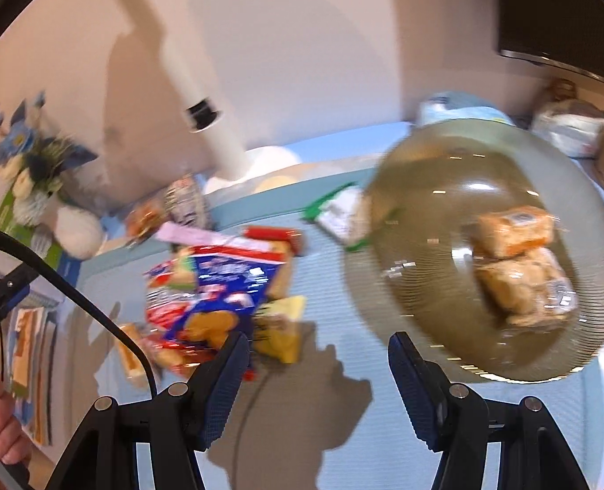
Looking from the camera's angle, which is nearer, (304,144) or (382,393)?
(382,393)

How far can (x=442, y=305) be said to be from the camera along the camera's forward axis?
204 millimetres

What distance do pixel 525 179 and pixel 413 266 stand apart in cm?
19.5

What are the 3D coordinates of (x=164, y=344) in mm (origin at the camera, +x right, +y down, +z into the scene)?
(-126, 87, 211)

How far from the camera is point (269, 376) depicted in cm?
23.5

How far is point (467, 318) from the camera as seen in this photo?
19.4cm

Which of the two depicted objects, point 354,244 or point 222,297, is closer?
point 222,297

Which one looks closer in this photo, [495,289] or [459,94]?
[495,289]

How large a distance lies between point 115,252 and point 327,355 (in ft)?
1.32

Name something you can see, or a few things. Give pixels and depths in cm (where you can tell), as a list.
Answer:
- white lamp post [211, 117]: 30.6 cm
- round olive glass plate [415, 254]

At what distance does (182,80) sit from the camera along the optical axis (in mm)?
251

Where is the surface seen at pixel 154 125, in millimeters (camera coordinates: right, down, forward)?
(-237, -196, 360)

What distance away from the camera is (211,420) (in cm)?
6.2

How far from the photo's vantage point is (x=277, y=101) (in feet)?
1.15

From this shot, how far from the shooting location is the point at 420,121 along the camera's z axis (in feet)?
1.07

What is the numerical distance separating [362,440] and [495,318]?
158 mm

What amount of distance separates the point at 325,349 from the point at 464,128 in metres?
0.28

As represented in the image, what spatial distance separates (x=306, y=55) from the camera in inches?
11.49
